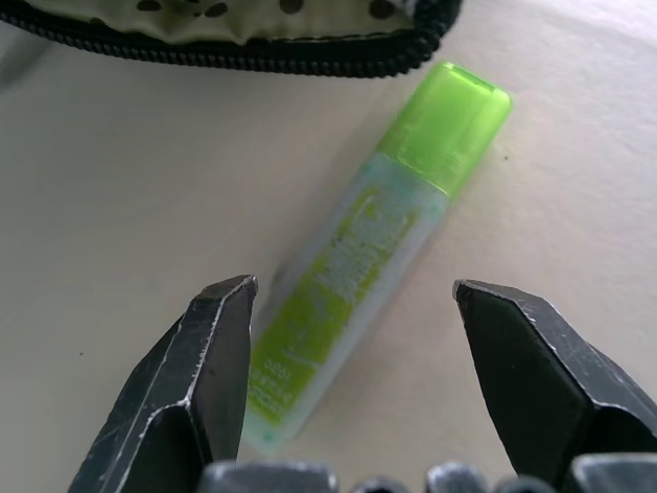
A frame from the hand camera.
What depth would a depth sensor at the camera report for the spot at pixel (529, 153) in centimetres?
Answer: In this image, the depth of the spot at pixel (529, 153) is roughly 12.9 cm.
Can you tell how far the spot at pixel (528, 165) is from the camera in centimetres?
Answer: From the lens, the spot at pixel (528, 165) is about 12.9 cm away.
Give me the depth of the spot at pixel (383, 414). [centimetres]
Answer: The image puts the spot at pixel (383, 414) at a depth of 11.6 cm.
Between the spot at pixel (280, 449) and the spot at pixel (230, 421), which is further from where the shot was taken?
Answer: Of the two, the spot at pixel (230, 421) and the spot at pixel (280, 449), the farther is the spot at pixel (280, 449).
